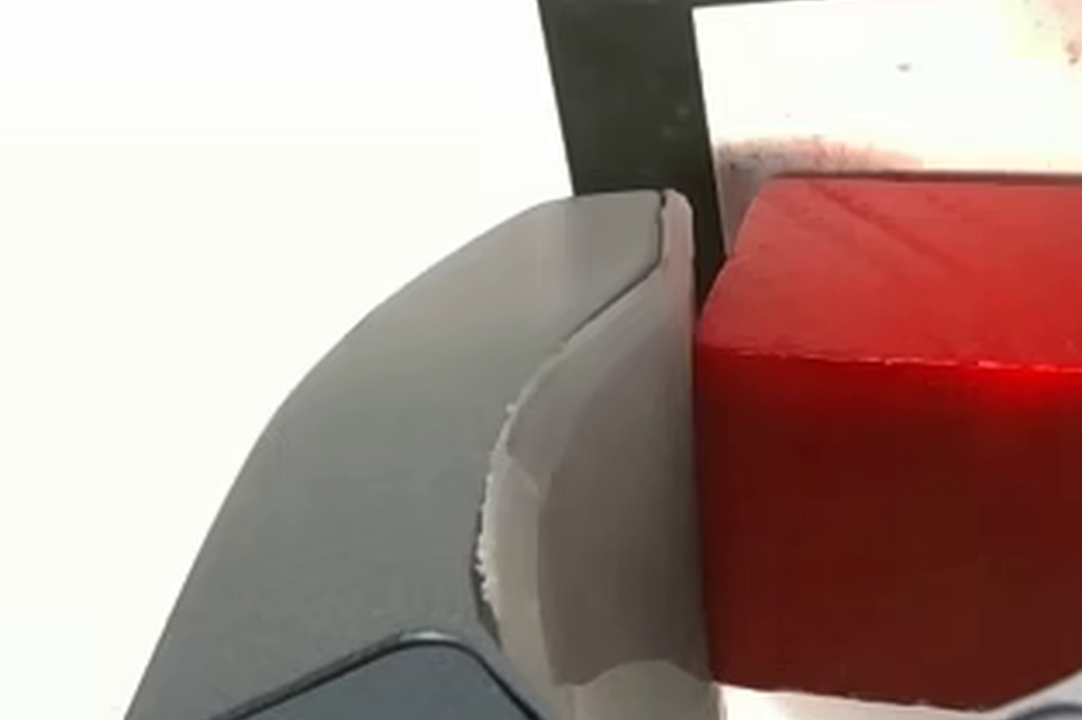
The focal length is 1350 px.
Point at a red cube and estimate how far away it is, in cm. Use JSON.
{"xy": [921, 349], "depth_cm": 11.4}
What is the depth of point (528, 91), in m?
0.159
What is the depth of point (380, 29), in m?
0.159
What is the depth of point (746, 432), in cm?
11.8
